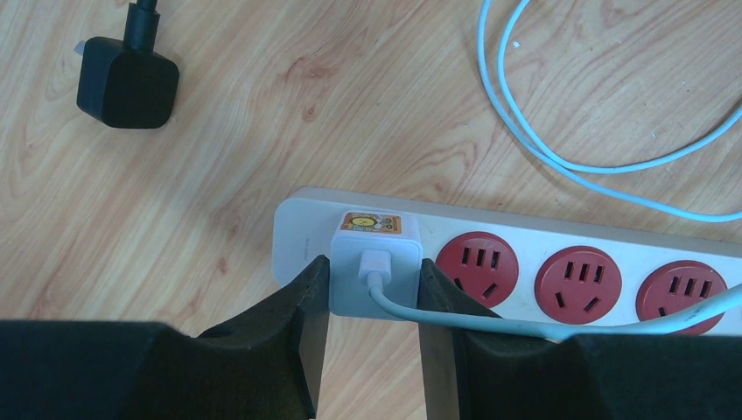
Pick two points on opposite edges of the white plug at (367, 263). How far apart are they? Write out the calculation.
Actual size ≈ 3.2 cm
Edges: (330, 261), (420, 267)
Size in pixels = √((420 - 330)² + (267 - 261)²) = 90 px
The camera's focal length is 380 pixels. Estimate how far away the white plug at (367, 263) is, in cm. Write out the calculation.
Depth = focal length × actual size / size in pixels = 380 × 3.2 / 90 = 13.5 cm
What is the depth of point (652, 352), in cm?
3.3
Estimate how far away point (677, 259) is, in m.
0.162
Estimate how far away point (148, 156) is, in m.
0.197
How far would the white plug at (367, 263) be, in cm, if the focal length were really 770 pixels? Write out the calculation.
Depth = focal length × actual size / size in pixels = 770 × 3.2 / 90 = 27.4 cm
